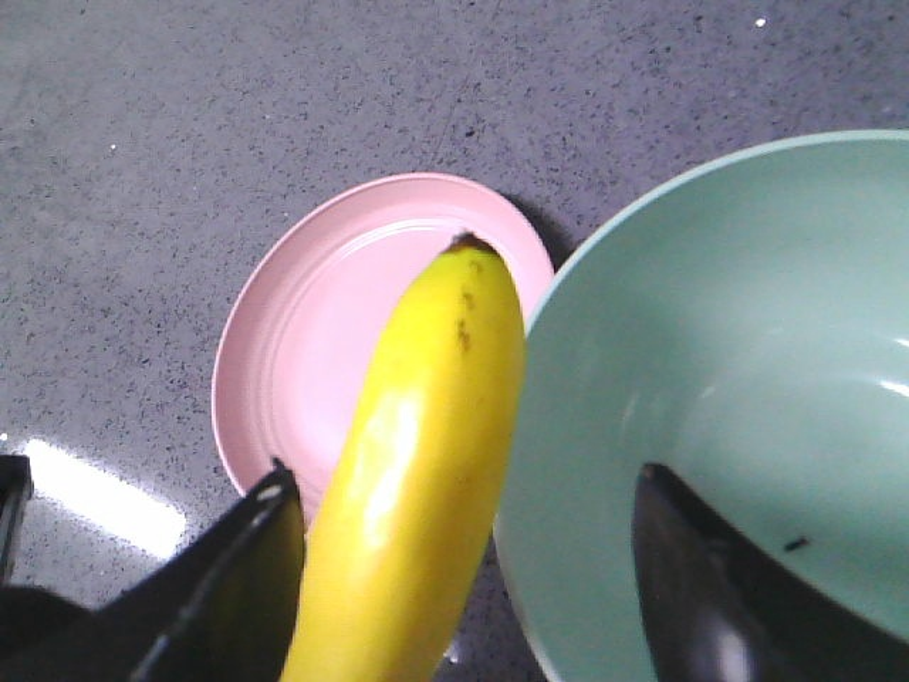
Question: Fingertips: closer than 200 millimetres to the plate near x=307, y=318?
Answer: No

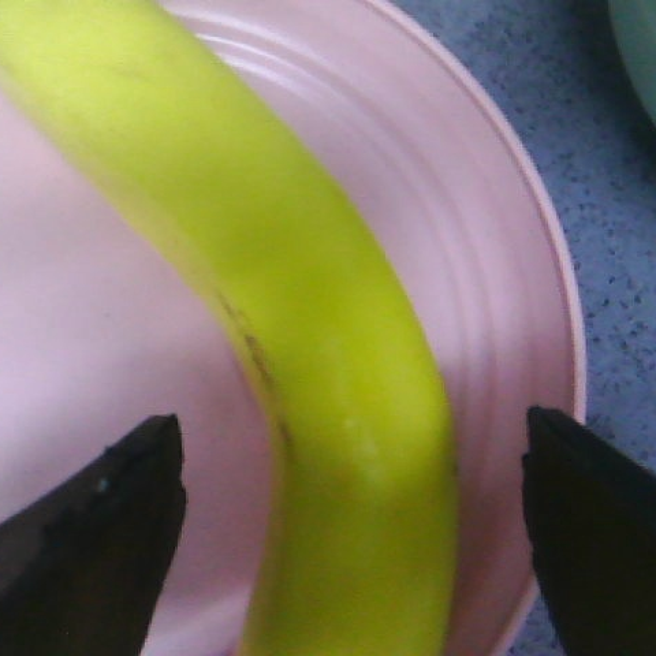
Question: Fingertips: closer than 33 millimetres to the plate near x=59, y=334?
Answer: No

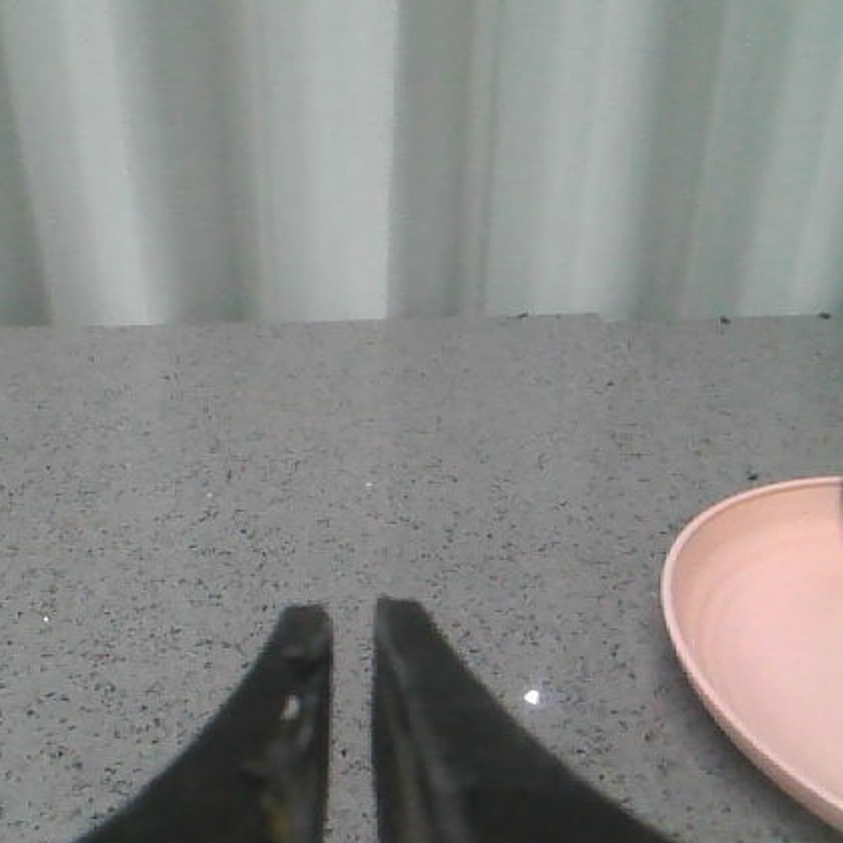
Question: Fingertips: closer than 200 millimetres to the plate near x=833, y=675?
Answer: No

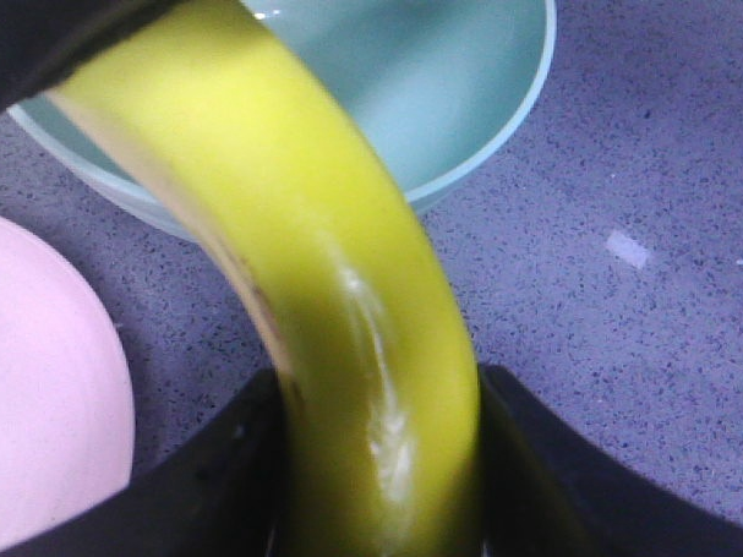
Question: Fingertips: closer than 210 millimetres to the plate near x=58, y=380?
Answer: Yes

